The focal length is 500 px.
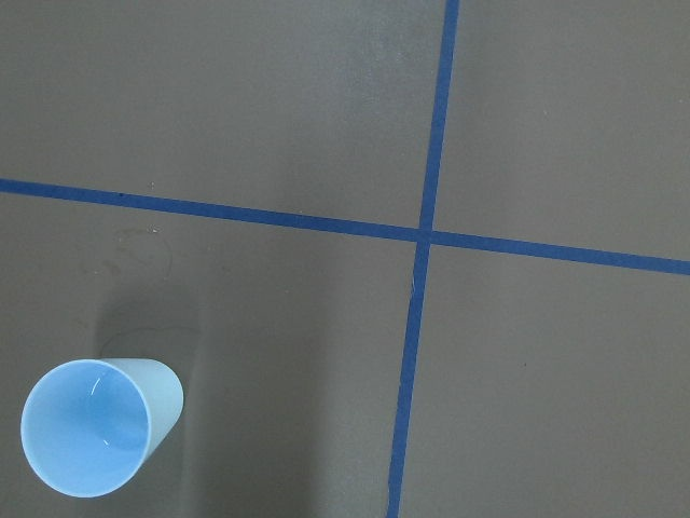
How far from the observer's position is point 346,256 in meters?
0.371

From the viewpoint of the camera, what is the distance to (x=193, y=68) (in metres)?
0.381

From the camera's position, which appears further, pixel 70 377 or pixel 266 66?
pixel 266 66

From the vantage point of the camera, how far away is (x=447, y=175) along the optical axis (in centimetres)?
37.2

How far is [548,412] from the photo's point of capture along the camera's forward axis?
1.185 feet

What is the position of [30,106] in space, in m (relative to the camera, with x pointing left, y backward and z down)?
(0.243, -0.383, -0.117)

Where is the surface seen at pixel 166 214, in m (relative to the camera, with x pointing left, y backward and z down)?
(0.135, -0.376, -0.032)

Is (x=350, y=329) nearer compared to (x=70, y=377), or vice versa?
(x=70, y=377)

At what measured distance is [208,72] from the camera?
1.250ft

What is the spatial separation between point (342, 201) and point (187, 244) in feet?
0.397

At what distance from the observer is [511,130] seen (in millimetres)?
373

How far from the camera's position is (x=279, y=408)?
366 millimetres

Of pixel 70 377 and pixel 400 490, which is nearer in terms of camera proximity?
pixel 70 377

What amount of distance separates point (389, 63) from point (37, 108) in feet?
0.898

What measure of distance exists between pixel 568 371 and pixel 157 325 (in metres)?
0.305

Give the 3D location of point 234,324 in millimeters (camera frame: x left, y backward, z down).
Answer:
(82, -370, 50)

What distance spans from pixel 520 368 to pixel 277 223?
0.682 ft

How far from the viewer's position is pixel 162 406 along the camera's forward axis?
31.6cm

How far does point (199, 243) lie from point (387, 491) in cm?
22.9

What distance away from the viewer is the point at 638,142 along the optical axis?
370mm

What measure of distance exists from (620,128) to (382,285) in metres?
0.213
